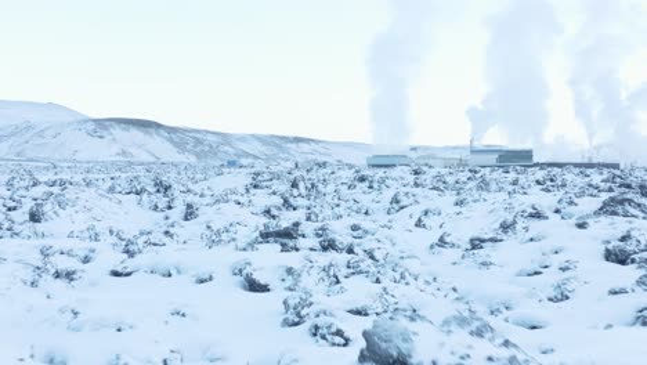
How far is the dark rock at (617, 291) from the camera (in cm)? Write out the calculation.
Edges: (607, 292), (629, 290)
True span ~ 39.8 cm
Apparent span = sqrt((629 - 607)**2 + (292 - 290)**2) = 22 px
Focal length ~ 600 px
Depth = focal length * true span / apparent span = 600 * 39.8 / 22 = 1085.5 cm
